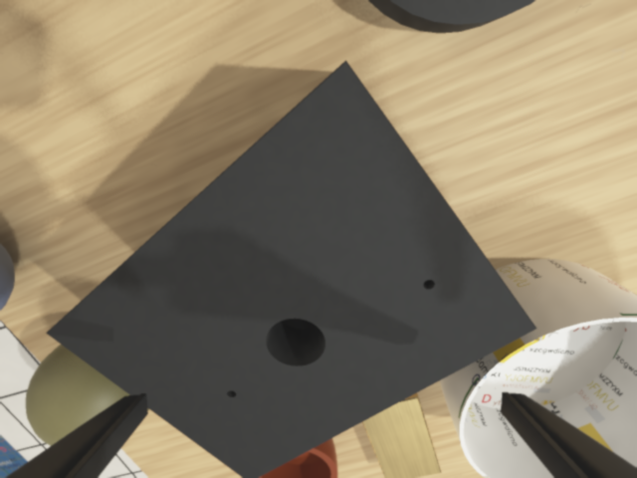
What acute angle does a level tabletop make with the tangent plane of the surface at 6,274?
70 deg
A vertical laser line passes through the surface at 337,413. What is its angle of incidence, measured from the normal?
0 deg
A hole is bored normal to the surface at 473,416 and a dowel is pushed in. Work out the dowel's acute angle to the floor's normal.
87 deg
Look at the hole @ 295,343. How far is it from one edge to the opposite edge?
1.0 inches
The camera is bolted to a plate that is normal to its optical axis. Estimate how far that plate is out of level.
23 deg
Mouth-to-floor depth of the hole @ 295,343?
1.0 inches
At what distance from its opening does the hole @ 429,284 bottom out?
0.2 inches
